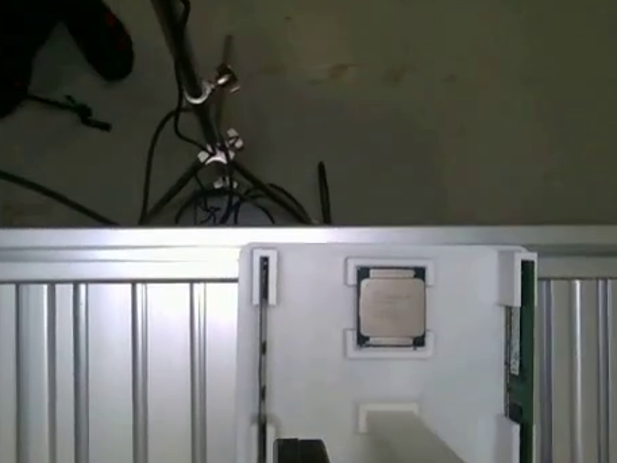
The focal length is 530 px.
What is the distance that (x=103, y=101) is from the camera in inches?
47.58

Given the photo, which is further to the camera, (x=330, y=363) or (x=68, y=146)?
(x=68, y=146)

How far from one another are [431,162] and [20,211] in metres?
0.950

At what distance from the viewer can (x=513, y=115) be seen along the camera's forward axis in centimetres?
130.7

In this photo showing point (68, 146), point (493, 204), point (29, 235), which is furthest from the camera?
point (493, 204)

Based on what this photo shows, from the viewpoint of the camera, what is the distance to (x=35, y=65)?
1200 mm

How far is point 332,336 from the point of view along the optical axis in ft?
1.152

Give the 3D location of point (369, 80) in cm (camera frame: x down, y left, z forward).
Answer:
(-35.3, -14.0, 127.8)

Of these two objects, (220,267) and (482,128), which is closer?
(220,267)

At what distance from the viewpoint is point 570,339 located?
0.380 m

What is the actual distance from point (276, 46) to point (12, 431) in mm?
1097

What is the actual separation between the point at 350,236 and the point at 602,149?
46.57 inches

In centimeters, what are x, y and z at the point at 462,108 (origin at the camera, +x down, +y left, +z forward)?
(-28.7, -35.8, 129.5)

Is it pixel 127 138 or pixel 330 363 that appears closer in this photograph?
pixel 330 363

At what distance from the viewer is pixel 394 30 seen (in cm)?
129.9

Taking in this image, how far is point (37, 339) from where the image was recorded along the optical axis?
337 mm

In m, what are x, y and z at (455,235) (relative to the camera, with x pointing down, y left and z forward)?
(0.003, -0.099, 0.372)

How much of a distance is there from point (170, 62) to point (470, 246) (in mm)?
1048

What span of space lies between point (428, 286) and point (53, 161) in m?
1.081

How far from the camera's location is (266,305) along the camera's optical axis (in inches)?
13.43

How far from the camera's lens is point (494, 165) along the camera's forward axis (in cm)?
128.6

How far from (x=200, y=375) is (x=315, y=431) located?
84 millimetres

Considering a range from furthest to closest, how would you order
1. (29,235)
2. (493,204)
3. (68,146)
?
(493,204) > (68,146) > (29,235)
